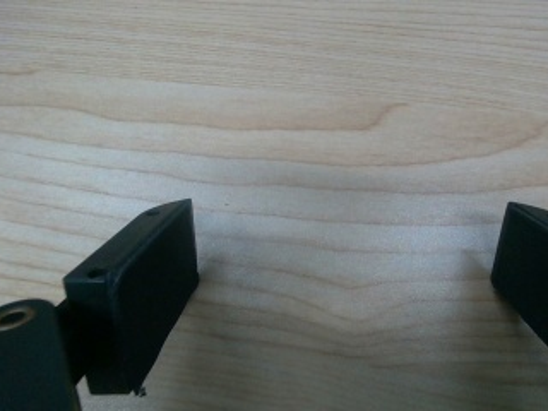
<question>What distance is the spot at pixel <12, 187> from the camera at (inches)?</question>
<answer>5.3</answer>
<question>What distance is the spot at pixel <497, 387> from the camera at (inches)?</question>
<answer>3.7</answer>
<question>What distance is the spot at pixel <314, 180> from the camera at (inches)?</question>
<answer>4.9</answer>
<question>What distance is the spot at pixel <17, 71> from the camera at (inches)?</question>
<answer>6.2</answer>
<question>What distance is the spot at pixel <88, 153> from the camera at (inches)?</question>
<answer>5.4</answer>
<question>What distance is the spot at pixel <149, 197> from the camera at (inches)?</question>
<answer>5.0</answer>
